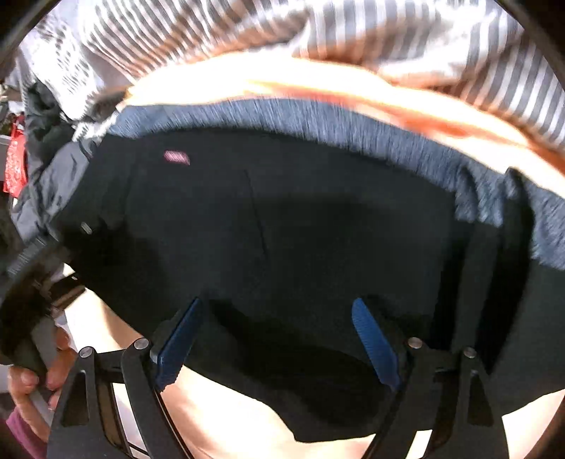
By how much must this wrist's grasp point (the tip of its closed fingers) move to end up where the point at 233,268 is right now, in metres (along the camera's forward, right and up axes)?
(0.000, -0.028, 0.019)

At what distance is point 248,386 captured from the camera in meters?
0.117

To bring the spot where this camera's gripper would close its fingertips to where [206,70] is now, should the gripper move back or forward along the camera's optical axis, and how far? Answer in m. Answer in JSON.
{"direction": "forward", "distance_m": 0.028}

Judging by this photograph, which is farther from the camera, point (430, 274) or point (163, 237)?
point (163, 237)

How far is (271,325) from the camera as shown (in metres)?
0.121

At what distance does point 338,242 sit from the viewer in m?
0.120

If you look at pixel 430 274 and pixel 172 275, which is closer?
pixel 430 274

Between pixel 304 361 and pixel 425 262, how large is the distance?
93mm

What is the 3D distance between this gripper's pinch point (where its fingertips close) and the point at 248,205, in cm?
6.1

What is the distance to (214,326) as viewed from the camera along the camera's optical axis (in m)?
0.126

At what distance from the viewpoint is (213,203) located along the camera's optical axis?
138 millimetres

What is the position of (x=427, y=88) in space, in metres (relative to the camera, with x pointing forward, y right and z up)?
(0.109, 0.118, 0.119)

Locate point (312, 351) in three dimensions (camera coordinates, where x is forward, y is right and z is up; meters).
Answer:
(0.114, 0.020, -0.065)

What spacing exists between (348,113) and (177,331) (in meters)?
0.140

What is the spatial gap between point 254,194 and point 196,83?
0.149 metres

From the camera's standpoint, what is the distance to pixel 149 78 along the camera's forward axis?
0.177 m

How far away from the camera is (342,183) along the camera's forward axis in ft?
0.402

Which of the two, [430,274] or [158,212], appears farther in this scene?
[158,212]

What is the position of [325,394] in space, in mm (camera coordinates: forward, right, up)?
(107, 29, -95)

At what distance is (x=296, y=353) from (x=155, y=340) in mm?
79

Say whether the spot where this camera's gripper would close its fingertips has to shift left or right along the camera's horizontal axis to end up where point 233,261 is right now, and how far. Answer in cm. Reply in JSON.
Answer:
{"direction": "left", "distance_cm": 2.8}

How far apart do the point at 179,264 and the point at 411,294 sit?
149 millimetres

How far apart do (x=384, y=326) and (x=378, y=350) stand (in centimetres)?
1.1

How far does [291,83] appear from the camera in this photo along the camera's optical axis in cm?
14.0

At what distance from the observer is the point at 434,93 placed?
10.9 cm
